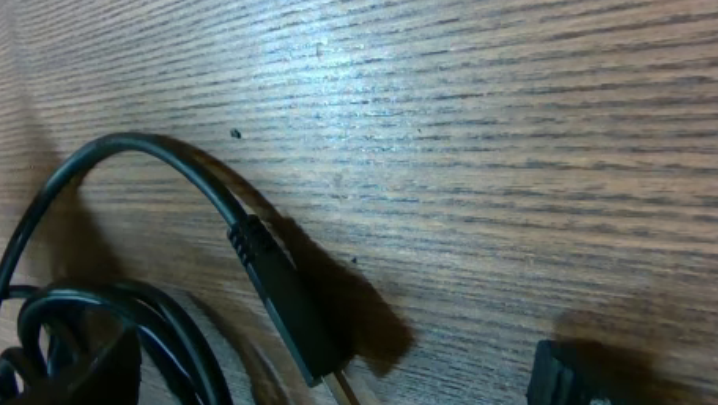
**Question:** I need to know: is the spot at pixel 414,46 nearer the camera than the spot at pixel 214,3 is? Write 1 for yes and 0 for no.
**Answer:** 1

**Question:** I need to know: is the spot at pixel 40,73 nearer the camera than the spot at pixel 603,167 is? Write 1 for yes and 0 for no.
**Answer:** 0

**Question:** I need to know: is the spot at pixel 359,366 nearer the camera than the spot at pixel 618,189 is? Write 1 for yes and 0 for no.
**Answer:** 0

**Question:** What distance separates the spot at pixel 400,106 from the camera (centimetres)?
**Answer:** 10.8 centimeters

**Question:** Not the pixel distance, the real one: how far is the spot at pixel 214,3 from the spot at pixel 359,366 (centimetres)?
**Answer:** 10.1 centimeters

